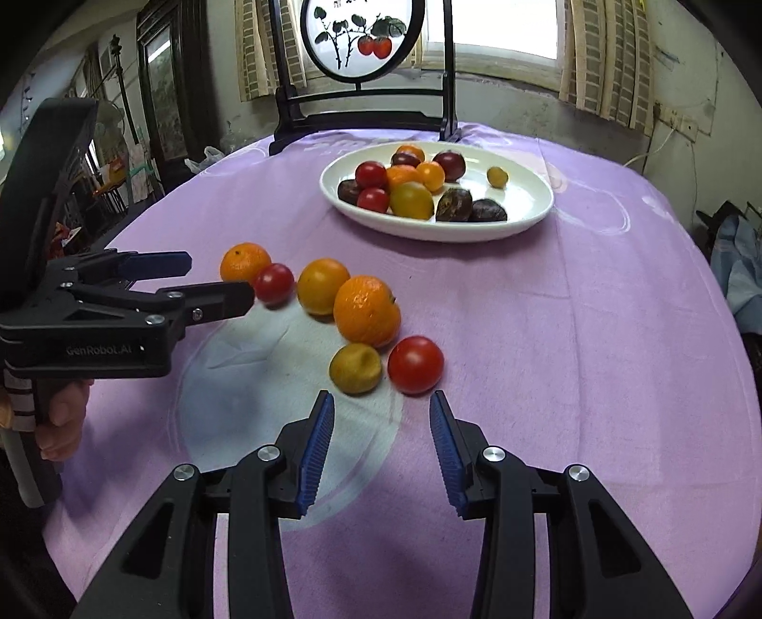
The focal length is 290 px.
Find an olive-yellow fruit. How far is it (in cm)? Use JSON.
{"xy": [355, 366], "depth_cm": 14.9}
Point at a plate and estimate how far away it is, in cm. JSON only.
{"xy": [525, 198], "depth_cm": 27.8}
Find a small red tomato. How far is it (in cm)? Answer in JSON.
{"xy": [274, 284], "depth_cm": 19.7}
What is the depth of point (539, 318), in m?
0.187
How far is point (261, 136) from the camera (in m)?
1.205
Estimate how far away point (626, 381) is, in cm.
14.4
